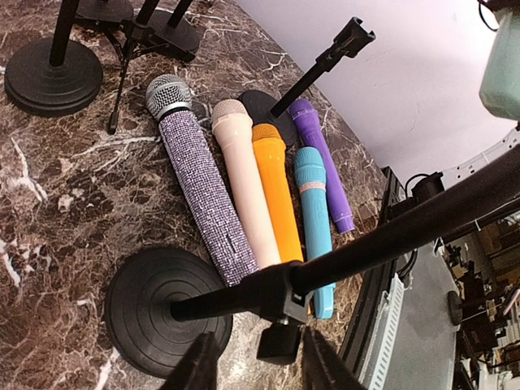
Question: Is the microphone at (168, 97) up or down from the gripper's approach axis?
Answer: To aim directly at the microphone at (168, 97), the end effector must shift, in its own frame, up.

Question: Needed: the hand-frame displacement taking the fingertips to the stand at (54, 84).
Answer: 7.7 inches left, 4.0 inches up and 6.6 inches forward in the gripper frame.

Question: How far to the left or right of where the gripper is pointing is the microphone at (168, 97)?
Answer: Roughly 3.5 inches left for the microphone at (168, 97).

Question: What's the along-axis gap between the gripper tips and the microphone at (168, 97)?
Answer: Still 8.5 inches.

